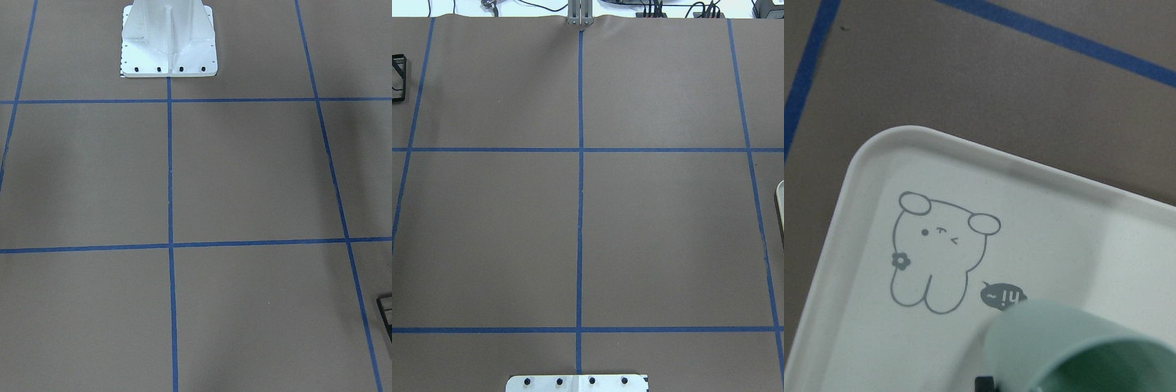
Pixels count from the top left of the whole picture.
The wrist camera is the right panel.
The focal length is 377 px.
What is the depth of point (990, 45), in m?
0.21
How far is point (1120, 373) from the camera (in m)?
0.19
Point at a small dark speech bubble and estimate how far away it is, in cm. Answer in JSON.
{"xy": [1000, 296], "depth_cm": 21.2}
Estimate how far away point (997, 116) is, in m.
0.21
